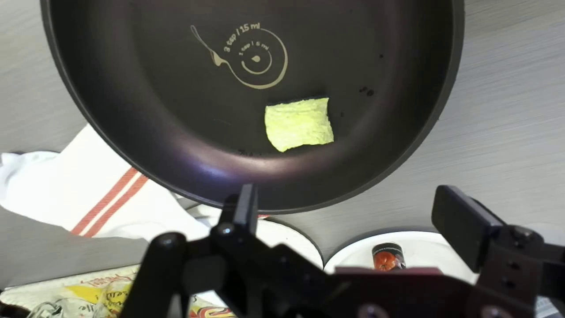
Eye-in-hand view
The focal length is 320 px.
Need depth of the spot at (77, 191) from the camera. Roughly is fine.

38 centimeters

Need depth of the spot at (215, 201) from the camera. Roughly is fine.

33 centimeters

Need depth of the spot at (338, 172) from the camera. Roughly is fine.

33 centimeters

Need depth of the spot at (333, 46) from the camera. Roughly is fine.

28 centimeters

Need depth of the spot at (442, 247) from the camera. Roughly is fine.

41 centimeters

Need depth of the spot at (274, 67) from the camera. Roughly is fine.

30 centimeters

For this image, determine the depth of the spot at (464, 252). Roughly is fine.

14 centimeters

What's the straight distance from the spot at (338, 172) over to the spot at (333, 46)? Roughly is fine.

12 centimeters

